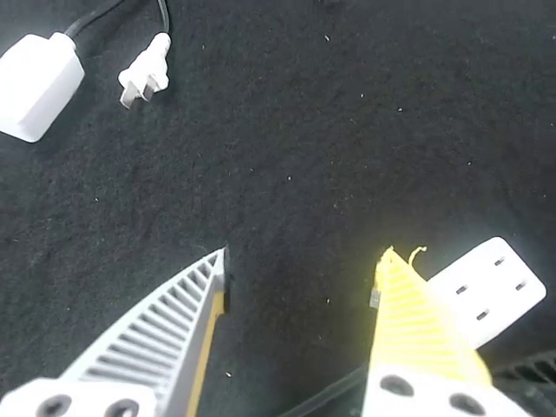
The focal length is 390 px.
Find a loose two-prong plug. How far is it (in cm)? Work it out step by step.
Pixel: (141, 80)
Edge pixels: (135, 59), (165, 88)
Size in the image = sqrt((165 - 135)^2 + (88 - 59)^2) = 42 px
True size: about 2.2 cm
Distance = focal length * true size / size in the image = 390 * 2.2 / 42 = 20.4 cm
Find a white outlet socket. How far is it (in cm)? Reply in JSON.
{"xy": [35, 83], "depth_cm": 18.5}
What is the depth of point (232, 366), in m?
0.16
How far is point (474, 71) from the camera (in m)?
0.24
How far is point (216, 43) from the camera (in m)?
0.24
